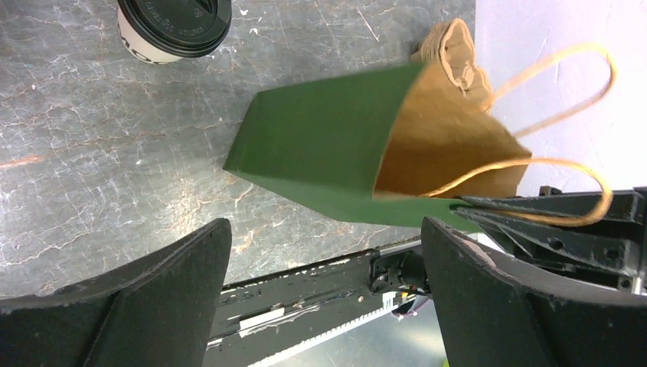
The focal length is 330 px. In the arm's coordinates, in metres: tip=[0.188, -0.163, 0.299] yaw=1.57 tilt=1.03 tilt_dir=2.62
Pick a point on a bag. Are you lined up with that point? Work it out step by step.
Bag: pixel (353, 143)
Where the gripper would land if it went straight down: (162, 193)
Offset right in the picture: about 0.091 m
Offset up in the picture: about 0.046 m
Picture right, in the arm's axes = (cos(yaw), sin(yaw)) = (cos(1.57), sin(1.57)) = (0.001, 1.000)
Picture up, in the arm's axes = (-sin(yaw), cos(yaw)) = (-1.000, 0.001)
Move = offset right * picture right + offset up * picture up = 0.091 * (0.001, 1.000) + 0.046 * (-1.000, 0.001) = (-0.046, 0.091) m
Goal = tip + move = (0.188, -0.163) + (-0.046, 0.091) = (0.142, -0.072) m
Distance to move = sqrt((-0.046)^2 + 0.091^2) = 0.102 m
Lined up (within 0.02 m)? 0.102 >= 0.02, so no
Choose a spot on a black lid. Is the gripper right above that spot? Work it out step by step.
Black lid: pixel (182, 26)
Where the gripper would land if it went straight down: (162, 193)
Offset right in the picture: about -0.010 m (measured parallel to the ground, though from here the point appears right of the landing spot)
Offset up in the picture: about 0.143 m
Picture right, in the arm's axes = (cos(yaw), sin(yaw)) = (cos(1.57), sin(1.57)) = (0.001, 1.000)
Picture up, in the arm's axes = (-sin(yaw), cos(yaw)) = (-1.000, 0.001)
Move = offset right * picture right + offset up * picture up = -0.010 * (0.001, 1.000) + 0.143 * (-1.000, 0.001) = (-0.143, -0.010) m
Goal = tip + move = (0.188, -0.163) + (-0.143, -0.010) = (0.045, -0.173) m
Distance to move = sqrt((-0.143)^2 + (-0.010)^2) = 0.143 m
Lined up (within 0.02 m)? 0.143 >= 0.02, so no
